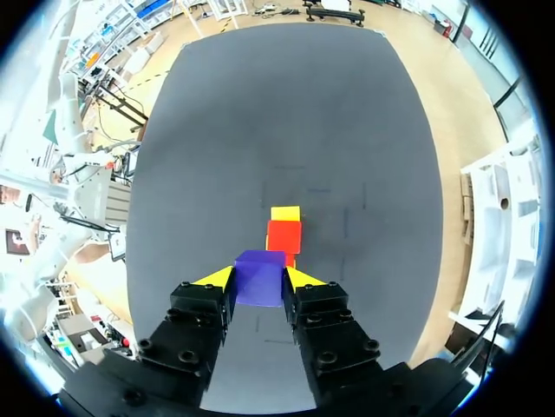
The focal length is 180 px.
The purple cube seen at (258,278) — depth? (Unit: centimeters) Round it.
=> The depth is 11 centimeters.
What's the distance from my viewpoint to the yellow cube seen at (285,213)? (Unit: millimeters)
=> It's roughly 193 millimeters from the lens.
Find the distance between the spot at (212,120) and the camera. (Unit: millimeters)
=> Roughly 335 millimeters.
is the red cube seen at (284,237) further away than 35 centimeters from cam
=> no
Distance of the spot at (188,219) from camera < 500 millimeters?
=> yes
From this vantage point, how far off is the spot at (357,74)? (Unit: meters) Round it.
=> 0.29 meters or so.
